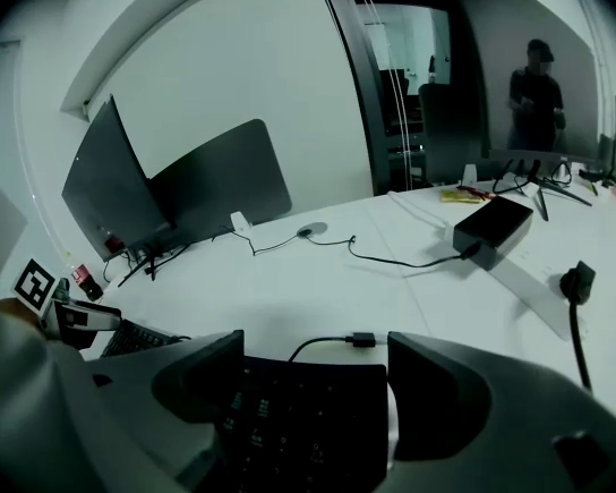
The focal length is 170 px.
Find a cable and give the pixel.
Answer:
(361, 338)

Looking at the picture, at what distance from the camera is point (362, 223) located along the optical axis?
31.9 cm

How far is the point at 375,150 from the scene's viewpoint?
59.2cm

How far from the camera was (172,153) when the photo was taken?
0.54 meters

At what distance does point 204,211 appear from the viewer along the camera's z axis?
45.7 cm

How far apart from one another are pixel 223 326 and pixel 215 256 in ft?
0.79

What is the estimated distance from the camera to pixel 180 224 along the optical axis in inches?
19.30

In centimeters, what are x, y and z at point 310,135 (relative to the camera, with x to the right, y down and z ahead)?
(0.8, -36.9, 51.5)

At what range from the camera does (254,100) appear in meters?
0.46

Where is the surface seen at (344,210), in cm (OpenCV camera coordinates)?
(8.7, -8.7, 39.8)

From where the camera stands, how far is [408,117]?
0.53 m

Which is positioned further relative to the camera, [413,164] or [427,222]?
[413,164]

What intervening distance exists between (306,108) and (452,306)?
0.63 metres

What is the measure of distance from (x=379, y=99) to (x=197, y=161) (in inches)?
25.99

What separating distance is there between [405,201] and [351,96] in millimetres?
401

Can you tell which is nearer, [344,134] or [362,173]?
[344,134]

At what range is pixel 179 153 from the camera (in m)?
0.54

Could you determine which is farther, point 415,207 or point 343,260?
point 415,207
